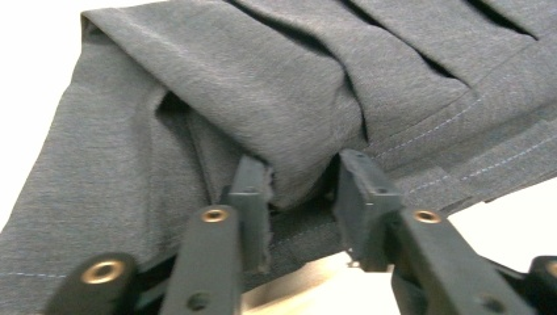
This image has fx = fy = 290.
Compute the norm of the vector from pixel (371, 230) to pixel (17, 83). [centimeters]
18.2
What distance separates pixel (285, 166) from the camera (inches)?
3.6
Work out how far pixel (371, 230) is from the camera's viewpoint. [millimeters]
74
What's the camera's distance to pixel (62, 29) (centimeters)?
16.5
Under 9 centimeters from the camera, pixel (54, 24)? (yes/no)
No
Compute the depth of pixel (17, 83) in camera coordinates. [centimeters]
14.5
